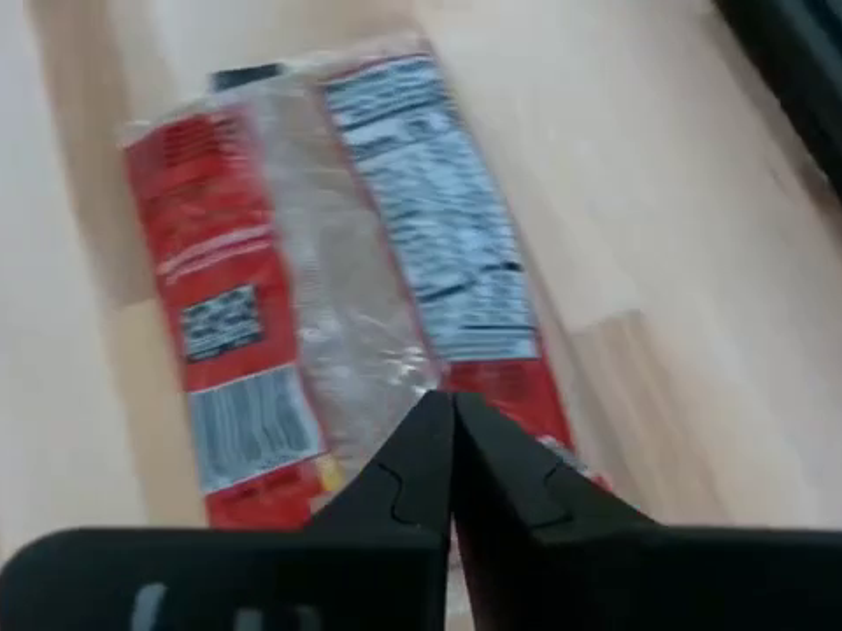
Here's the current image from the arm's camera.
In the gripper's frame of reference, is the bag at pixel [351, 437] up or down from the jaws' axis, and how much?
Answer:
1.1 in down
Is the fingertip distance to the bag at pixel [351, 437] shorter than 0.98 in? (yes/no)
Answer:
no
